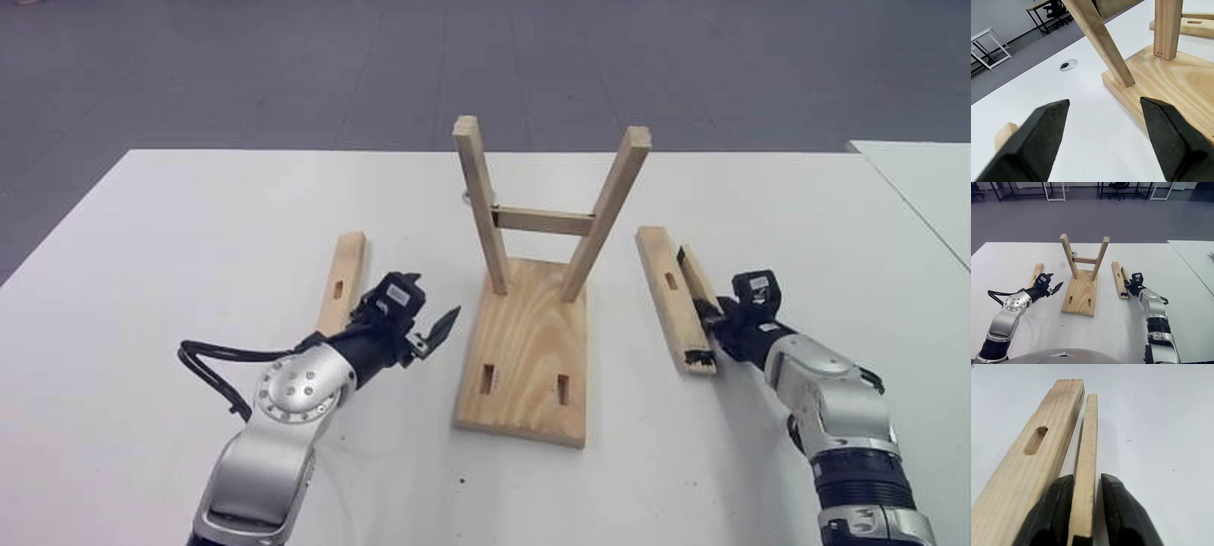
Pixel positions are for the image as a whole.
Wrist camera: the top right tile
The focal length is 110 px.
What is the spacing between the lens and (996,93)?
0.37 metres

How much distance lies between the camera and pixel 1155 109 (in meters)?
0.07

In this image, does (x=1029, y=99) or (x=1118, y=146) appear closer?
(x=1118, y=146)

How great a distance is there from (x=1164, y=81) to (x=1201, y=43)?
0.18 metres

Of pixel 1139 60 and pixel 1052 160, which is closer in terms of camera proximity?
pixel 1052 160

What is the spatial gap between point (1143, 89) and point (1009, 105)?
0.33 metres

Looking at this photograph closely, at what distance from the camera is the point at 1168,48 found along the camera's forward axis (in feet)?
0.62

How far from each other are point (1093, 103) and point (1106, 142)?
3.14 inches

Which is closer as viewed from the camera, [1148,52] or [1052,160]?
[1052,160]

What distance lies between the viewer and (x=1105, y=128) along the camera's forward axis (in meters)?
0.18

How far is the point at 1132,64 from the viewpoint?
0.735 ft

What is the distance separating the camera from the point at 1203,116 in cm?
12.7

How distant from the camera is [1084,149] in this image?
17.3 cm

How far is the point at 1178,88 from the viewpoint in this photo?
0.16 meters

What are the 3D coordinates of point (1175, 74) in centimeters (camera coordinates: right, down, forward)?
(12.2, -3.4, 17.6)

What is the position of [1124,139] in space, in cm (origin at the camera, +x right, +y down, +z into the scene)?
(4.1, 6.0, 16.2)

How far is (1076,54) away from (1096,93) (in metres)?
0.21

